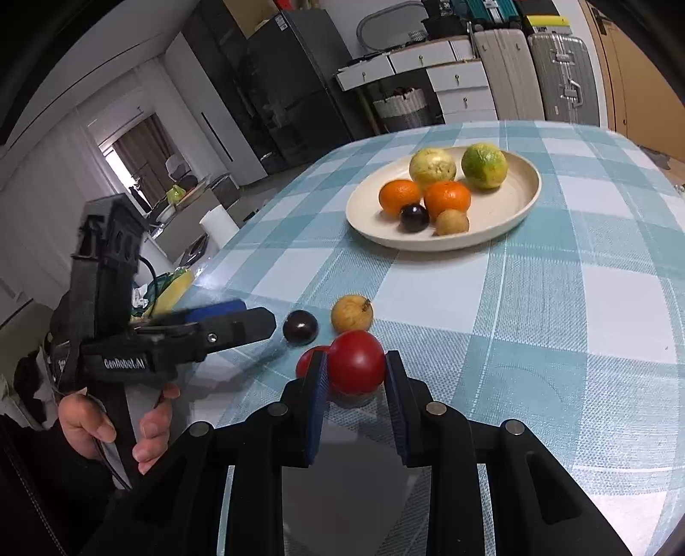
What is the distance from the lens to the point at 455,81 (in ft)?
3.511

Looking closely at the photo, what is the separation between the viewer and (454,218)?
0.607ft

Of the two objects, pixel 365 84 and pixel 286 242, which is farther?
pixel 365 84

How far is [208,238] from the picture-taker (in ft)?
2.836

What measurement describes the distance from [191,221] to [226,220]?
2.134 feet

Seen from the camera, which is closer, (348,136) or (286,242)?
(286,242)

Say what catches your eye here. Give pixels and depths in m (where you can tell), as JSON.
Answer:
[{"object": "plate", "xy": [505, 218]}, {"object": "red fruit", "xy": [357, 362], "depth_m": 0.110}]

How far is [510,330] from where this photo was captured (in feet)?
0.446

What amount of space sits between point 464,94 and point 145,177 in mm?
4092

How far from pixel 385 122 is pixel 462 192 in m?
1.824

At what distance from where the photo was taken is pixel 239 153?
258.5 cm

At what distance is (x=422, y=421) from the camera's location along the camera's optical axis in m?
0.072

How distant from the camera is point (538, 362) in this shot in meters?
0.116

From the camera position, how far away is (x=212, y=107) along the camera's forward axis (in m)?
2.088

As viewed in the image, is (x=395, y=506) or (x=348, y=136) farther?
(x=348, y=136)

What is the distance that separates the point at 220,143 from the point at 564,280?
357.7 centimetres

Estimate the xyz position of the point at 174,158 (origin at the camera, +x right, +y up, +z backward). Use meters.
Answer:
(-2.556, 1.939, -2.677)

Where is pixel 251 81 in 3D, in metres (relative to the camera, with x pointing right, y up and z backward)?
(-0.964, 1.990, -1.680)
